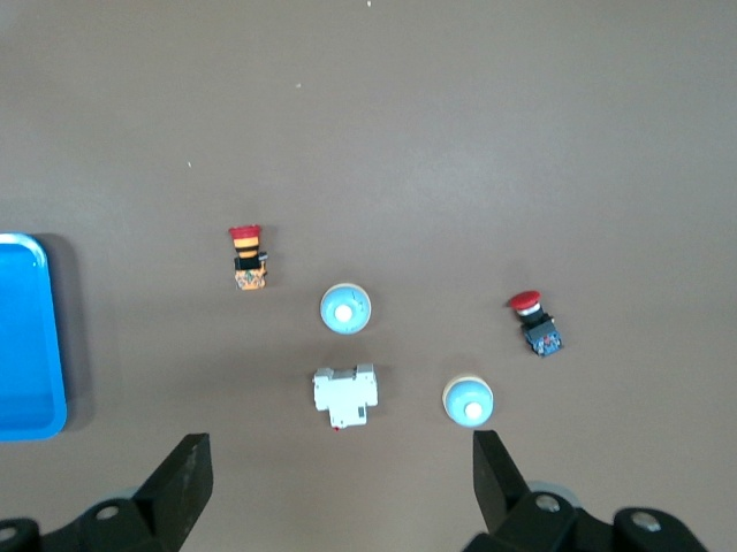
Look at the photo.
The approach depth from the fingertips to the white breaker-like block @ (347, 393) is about 37.6 centimetres.
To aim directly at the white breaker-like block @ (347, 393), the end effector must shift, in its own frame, down.
